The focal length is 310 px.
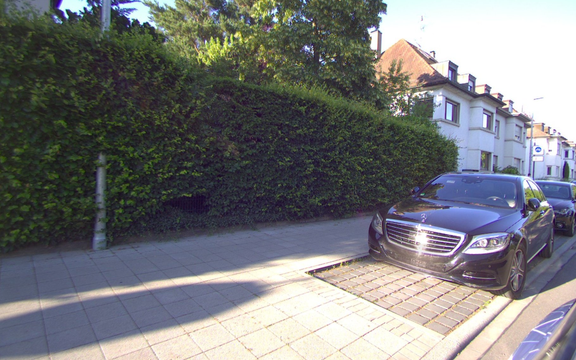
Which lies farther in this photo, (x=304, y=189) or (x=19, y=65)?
(x=304, y=189)

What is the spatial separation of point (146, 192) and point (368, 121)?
5.88 metres

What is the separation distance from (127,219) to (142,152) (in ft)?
3.37

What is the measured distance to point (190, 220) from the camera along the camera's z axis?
5.77 meters

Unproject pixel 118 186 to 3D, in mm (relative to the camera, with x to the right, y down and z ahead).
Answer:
(-2567, 97, 4778)

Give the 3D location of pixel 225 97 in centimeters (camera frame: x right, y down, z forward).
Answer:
(-118, -151, 596)

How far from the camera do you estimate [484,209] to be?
423 centimetres

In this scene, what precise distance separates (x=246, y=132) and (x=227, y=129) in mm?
375

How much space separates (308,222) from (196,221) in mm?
2827

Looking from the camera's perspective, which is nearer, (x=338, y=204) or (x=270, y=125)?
(x=270, y=125)

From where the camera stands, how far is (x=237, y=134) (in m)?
6.27

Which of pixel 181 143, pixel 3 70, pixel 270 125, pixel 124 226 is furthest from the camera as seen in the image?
pixel 270 125

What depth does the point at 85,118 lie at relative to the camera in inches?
175

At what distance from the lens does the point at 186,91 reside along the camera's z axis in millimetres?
5425

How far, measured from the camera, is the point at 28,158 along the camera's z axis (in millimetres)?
4100

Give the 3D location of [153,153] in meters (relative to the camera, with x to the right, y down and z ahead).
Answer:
(-2.18, -0.42, 5.12)

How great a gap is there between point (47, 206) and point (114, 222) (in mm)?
872

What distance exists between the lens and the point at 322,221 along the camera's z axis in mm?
7819

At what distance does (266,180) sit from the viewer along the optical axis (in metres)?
6.69

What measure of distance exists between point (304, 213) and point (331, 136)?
73.9 inches

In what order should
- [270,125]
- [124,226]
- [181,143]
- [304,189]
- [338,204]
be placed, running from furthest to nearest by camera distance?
1. [338,204]
2. [304,189]
3. [270,125]
4. [181,143]
5. [124,226]

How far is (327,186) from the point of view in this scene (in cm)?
790
